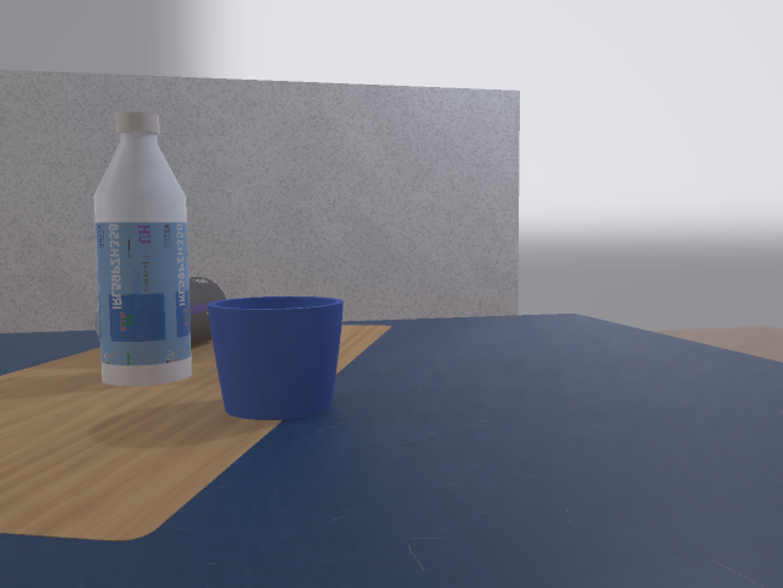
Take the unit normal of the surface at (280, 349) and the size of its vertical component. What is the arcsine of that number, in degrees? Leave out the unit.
7
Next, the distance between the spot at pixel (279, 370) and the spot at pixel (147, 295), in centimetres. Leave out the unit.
15.2
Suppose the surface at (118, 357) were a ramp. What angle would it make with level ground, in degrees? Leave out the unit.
90
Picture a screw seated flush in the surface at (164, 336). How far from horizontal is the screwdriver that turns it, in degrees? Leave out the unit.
0
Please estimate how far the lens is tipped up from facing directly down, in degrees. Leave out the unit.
85
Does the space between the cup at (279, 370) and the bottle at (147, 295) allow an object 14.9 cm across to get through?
nope
